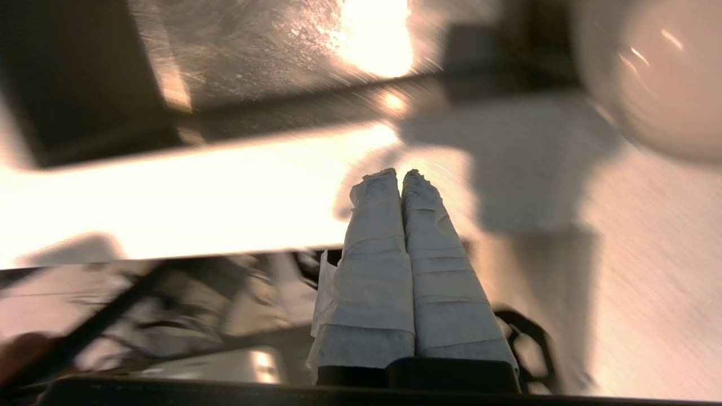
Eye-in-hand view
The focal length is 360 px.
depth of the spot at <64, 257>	35 cm
